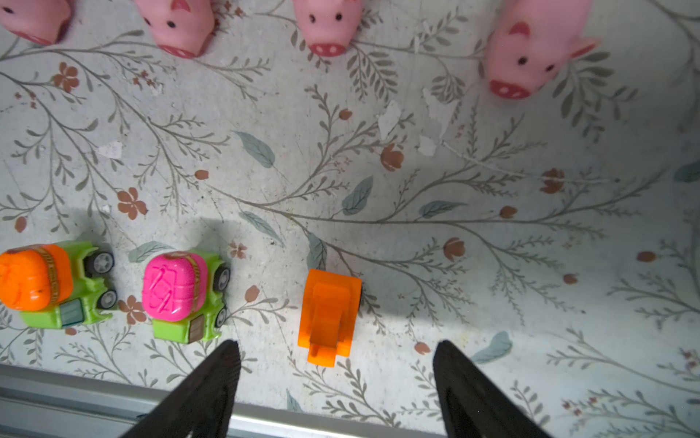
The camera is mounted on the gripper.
**distance from camera to the spot at pixel (186, 399)?
A. 66 millimeters
B. 144 millimeters
C. 30 millimeters
D. 14 millimeters**
A.

**quick q: the spot at pixel (330, 329) farther from cam than the spot at pixel (155, 189)?
A. No
B. Yes**
A.

**Tell me how far it is between the spot at pixel (466, 18) and the spot at pixel (353, 349).
A. 110 millimeters
B. 174 millimeters**
B.

**How long would a straight line from the spot at pixel (112, 154) to the spot at pixel (314, 120) be?
A. 121 millimeters
B. 78 millimeters**
A.

**So which is further, the spot at pixel (466, 18) or the spot at pixel (353, 349)?
A. the spot at pixel (466, 18)
B. the spot at pixel (353, 349)**
B.

**What distance separates the spot at pixel (330, 329) from the spot at pixel (155, 189)?
A. 125 millimeters
B. 72 millimeters**
A.

**How far back from the lens is the spot at pixel (112, 154)?
A. 143 millimeters
B. 252 millimeters**
A.

**Could you estimate how far the spot at pixel (314, 120) is from the camera?
A. 65 millimeters
B. 131 millimeters**
B.

